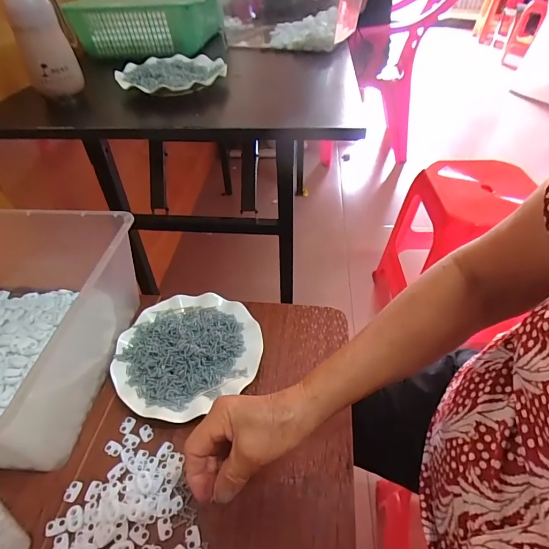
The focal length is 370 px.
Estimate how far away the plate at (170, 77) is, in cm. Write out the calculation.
Edges: (114, 74), (226, 74)
Actual size ≈ 19.4 cm
Size in the image = 226 - 114 = 112 px
Depth = focal length × actual size / size in the image = 370 × 19.4 / 112 = 64.1 cm
